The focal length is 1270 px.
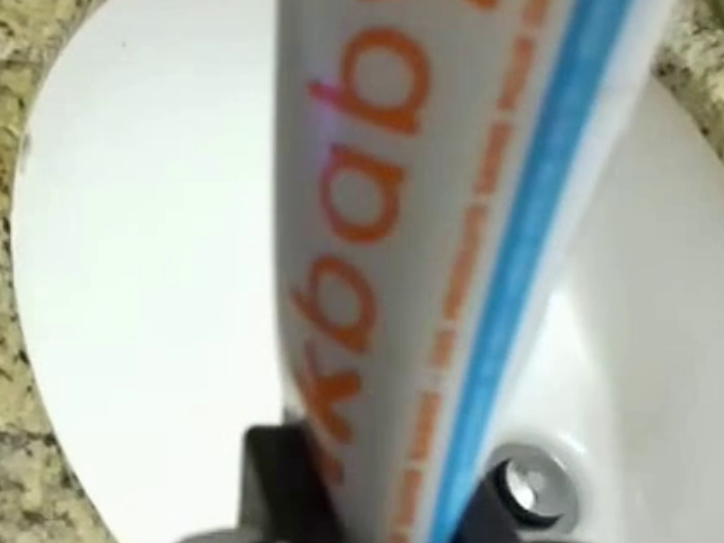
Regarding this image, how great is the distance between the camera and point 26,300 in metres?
0.443

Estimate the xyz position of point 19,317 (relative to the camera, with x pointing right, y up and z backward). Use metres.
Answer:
(-0.116, -0.015, -0.421)

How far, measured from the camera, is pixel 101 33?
55.9 cm

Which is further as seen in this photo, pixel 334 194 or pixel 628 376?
pixel 628 376

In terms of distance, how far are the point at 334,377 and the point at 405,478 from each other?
0.013m

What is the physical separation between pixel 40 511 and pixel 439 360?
282 mm

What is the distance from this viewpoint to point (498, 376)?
13.0cm

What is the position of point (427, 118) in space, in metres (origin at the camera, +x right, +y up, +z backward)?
(0.005, 0.013, -0.113)

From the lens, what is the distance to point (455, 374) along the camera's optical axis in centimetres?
12.7

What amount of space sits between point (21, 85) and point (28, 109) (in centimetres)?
1.1

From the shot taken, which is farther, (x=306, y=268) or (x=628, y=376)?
(x=628, y=376)

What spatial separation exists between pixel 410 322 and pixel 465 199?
0.014 m

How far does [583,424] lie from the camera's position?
2.194ft

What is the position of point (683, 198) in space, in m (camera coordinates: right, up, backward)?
(0.154, 0.035, -0.667)

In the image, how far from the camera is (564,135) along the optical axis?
114 millimetres

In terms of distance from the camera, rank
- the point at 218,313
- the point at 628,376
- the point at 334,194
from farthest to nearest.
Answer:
the point at 628,376, the point at 218,313, the point at 334,194

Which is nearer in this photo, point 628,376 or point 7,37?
point 7,37

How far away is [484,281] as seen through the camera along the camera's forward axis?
0.121 metres

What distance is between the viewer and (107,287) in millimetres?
541

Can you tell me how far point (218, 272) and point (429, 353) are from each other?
47.5 cm

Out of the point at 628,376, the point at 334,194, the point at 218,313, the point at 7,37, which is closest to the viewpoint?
the point at 334,194

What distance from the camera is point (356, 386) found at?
131 millimetres
